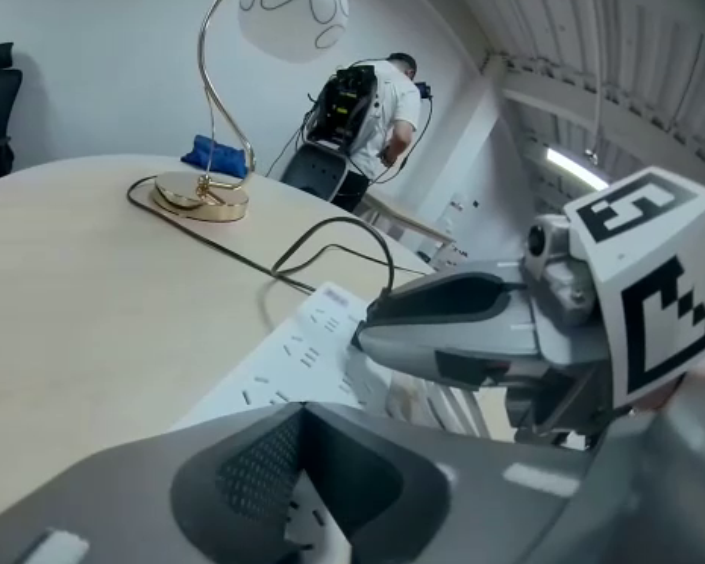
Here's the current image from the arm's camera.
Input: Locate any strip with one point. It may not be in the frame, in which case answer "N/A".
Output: column 291, row 352
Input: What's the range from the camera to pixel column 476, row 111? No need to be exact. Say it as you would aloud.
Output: two thousand one hundred twenty-seven millimetres
